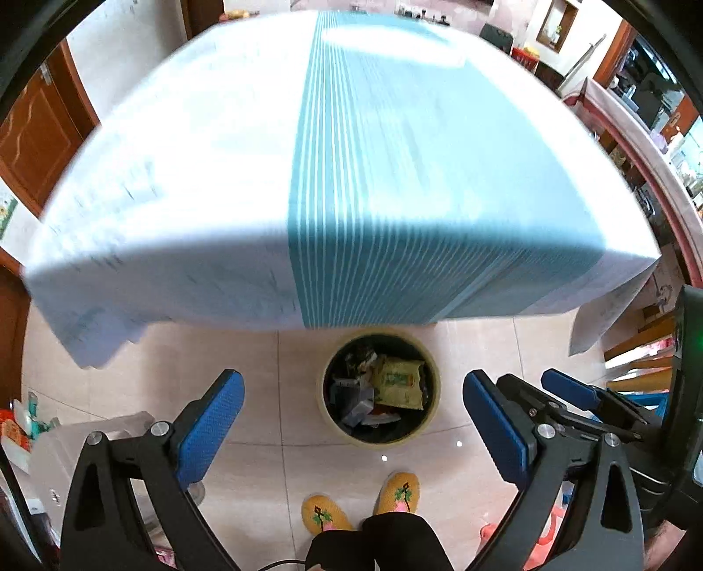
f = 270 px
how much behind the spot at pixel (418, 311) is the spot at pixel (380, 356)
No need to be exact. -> 0.38m
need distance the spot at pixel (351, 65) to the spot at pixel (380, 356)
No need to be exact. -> 0.54m
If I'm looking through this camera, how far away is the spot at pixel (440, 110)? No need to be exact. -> 0.16m
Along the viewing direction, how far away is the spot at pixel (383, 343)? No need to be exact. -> 0.57m
